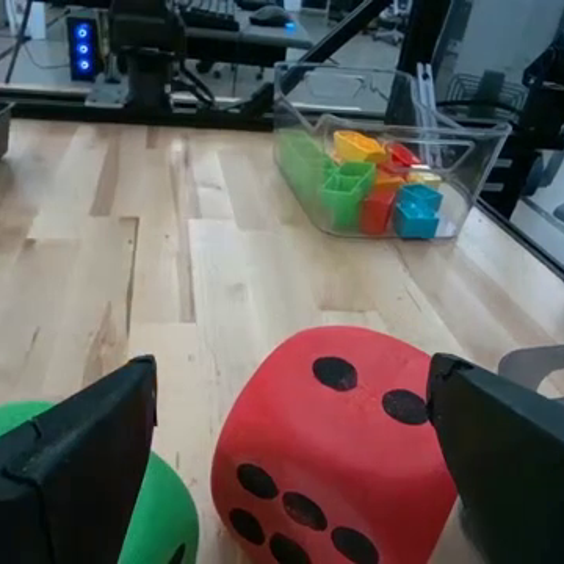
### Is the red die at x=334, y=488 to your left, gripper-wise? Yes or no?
no

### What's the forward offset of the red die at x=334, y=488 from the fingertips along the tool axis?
It's 1.1 inches.

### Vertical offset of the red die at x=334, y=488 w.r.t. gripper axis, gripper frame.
You need 2.2 inches down.

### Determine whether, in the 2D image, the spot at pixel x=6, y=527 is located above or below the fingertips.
The spot at pixel x=6, y=527 appears below the fingertips in the 2D image.

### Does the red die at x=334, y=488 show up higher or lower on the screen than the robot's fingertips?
In the image, the red die at x=334, y=488 appears lower than the robot's fingertips.

